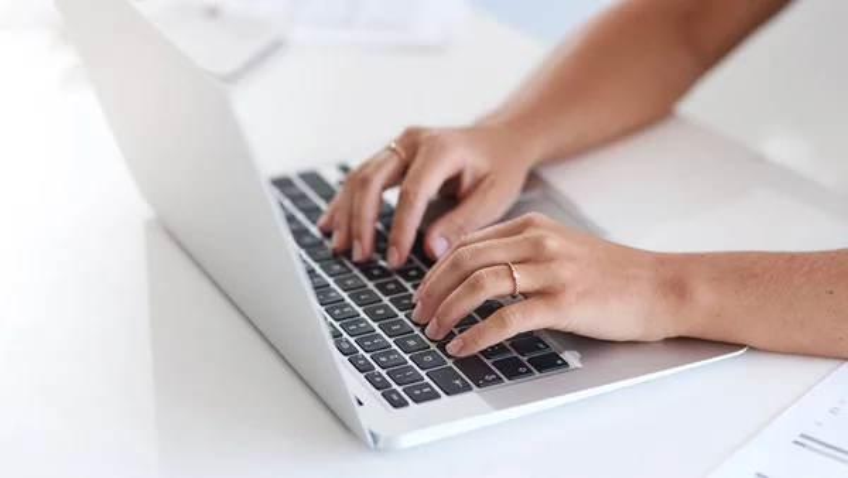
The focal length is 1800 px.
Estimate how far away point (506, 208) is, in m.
1.285
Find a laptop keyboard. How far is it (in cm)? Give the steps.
Pixel: (389, 311)
Endpoints: (273, 181), (485, 388)
Span in pixels = sqrt((485 - 273)^2 + (388 - 181)^2) = 296 px
Real span ≈ 18.5 cm
Distance = focal length * real span / span in pixels = 1800 * 18.5 / 296 = 112.5 cm
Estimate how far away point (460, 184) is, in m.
1.277
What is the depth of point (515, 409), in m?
1.057
